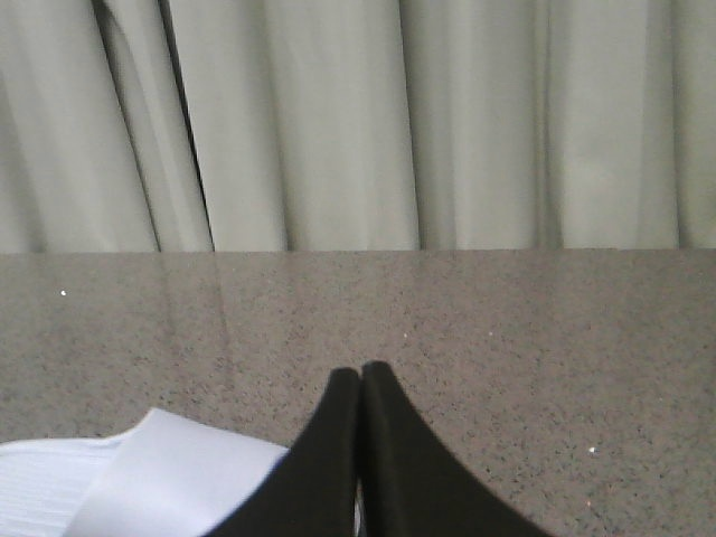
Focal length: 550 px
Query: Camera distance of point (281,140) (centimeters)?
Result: 67.5
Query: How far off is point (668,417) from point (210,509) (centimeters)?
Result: 29.2
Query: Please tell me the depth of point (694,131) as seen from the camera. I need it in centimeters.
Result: 60.4
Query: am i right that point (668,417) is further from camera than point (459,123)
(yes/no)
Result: No.
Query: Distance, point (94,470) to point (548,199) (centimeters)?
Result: 54.2
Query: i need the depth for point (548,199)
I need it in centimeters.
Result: 65.8
